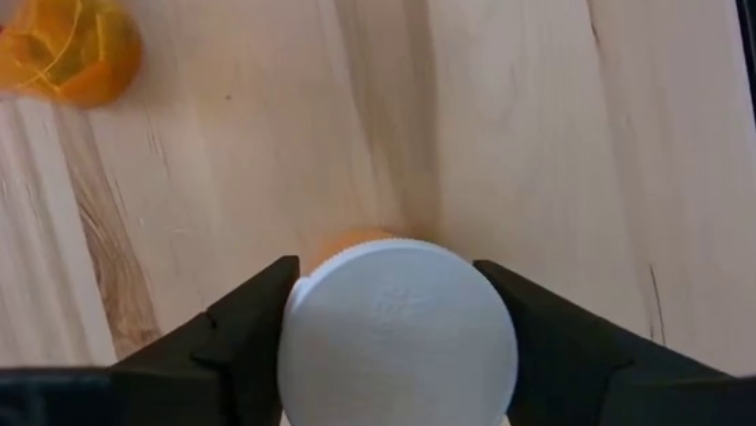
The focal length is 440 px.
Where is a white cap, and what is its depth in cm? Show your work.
Location: (399, 361)
Opposite edges: (281, 343), (516, 343)
Size in the image = 516 - 281 = 235 px
True size ≈ 4.2 cm
Depth = focal length * true size / size in the image = 440 * 4.2 / 235 = 7.9 cm
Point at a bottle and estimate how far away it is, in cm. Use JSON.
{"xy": [23, 32], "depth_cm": 9.3}
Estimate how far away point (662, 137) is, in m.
0.147
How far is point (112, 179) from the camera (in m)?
0.139
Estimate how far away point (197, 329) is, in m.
0.068
